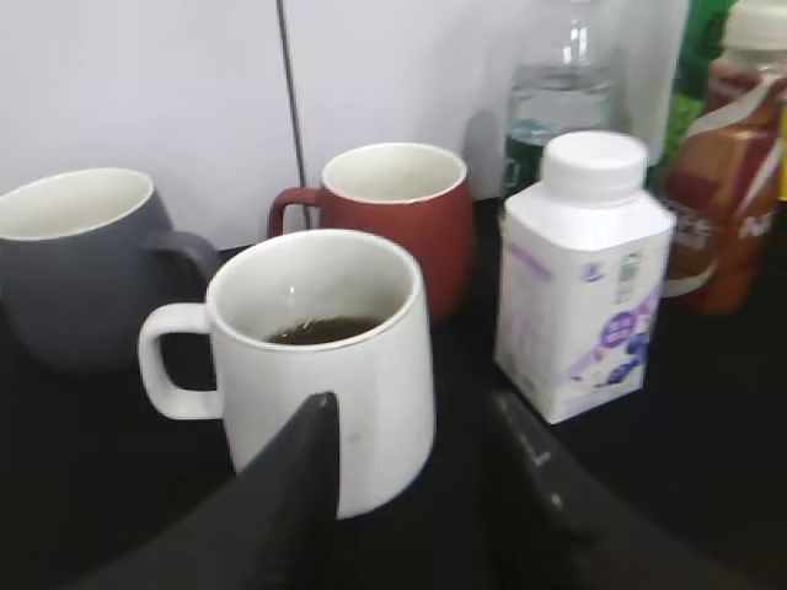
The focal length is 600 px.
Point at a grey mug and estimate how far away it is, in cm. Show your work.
Location: (80, 263)
Endpoints: (13, 330), (159, 196)
Size in the image = √((159 − 13)² + (330 − 196)²) = 198 px
Real size ≈ 9.4 cm
Depth = focal length × real size / size in the image = 600 × 9.4 / 198 = 28.5 cm
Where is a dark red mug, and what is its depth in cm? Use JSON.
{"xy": [400, 209], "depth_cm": 28.4}
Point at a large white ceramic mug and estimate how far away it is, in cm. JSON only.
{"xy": [326, 361], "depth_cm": 19.4}
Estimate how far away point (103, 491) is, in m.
0.247
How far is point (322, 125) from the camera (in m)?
0.387
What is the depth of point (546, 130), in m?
0.350
